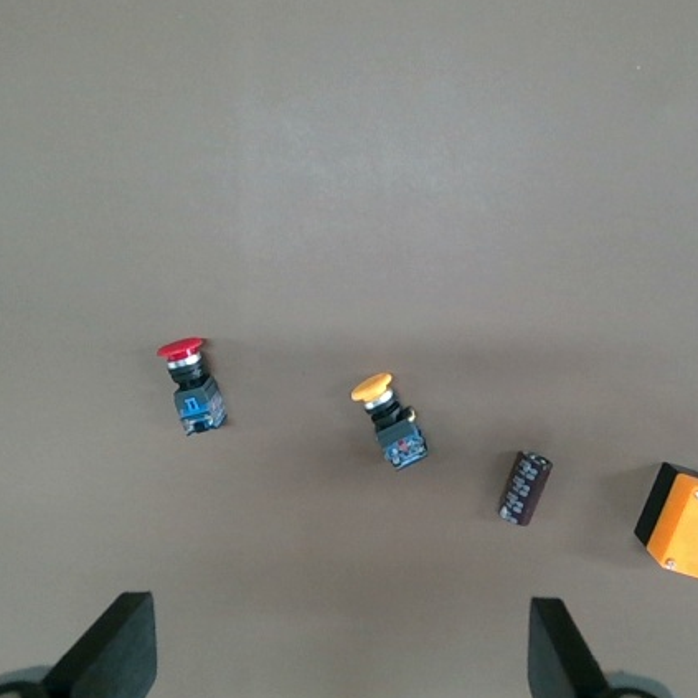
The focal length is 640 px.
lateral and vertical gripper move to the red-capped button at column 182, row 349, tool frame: left 159 millimetres and up 43 millimetres
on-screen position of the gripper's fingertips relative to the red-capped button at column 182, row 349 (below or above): below
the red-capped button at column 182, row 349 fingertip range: 412 millimetres
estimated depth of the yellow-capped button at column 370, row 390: 540 millimetres
